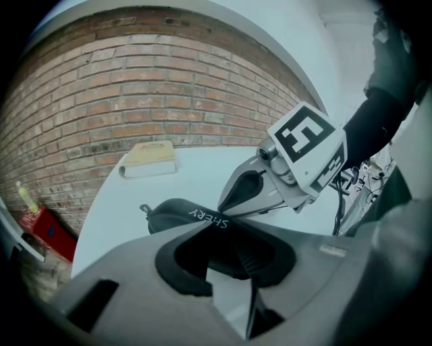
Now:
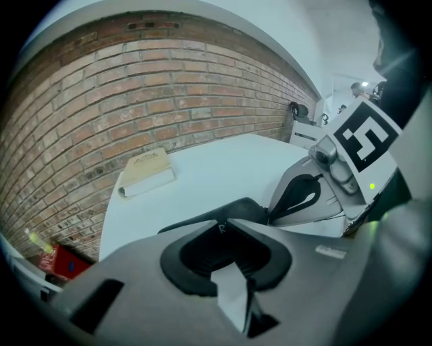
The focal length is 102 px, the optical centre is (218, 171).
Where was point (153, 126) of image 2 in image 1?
[166, 119]
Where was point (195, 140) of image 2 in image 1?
[202, 141]
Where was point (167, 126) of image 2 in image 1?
[179, 121]
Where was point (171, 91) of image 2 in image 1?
[191, 91]
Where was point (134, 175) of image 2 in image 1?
[138, 158]
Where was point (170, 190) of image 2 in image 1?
[168, 180]
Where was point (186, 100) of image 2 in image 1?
[203, 102]
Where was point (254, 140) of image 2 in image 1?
hidden
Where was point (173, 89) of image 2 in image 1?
[193, 89]
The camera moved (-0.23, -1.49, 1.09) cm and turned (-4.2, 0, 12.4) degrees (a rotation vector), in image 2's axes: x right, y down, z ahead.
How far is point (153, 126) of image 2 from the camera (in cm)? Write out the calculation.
Same point in image 1: (166, 119)
Lens distortion: too large to triangulate
Depth by eye: about 37.1 cm
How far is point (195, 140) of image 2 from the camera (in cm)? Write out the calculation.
Same point in image 1: (202, 141)
Lens distortion: small
Without the rotation = (202, 141) rotated by (4.2, 0, -12.4) degrees = (195, 137)
Disparity in y = 137 - 140 = -3 px, too small to triangulate
Depth by eye: about 50.9 cm
